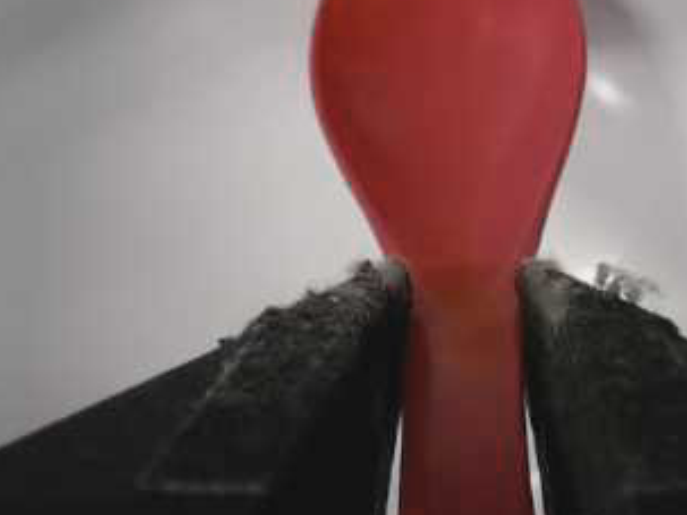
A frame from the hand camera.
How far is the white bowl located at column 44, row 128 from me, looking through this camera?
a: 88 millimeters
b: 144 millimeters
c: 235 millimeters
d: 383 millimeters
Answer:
c
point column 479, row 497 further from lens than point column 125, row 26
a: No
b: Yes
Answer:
a
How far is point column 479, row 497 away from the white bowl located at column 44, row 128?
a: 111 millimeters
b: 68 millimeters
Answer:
a
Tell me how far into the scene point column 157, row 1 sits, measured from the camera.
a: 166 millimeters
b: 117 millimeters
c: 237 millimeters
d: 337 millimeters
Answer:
c
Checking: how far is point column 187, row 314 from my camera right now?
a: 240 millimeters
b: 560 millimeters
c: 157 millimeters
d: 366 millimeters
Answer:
a
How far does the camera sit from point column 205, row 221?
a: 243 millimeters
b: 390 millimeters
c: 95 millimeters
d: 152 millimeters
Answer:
a
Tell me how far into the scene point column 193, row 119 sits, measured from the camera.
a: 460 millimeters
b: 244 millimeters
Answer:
b
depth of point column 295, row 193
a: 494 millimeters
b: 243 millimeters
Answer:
b
